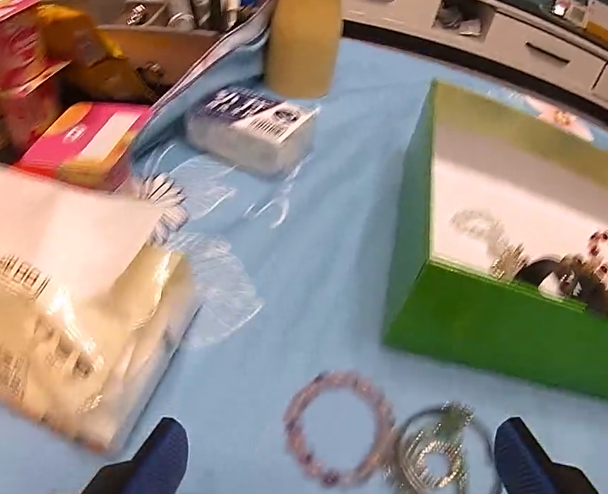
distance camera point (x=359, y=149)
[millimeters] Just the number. 352
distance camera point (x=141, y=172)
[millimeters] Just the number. 299
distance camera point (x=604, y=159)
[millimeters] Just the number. 308
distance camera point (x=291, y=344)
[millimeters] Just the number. 221
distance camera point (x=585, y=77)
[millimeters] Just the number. 1623
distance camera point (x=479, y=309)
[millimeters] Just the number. 189
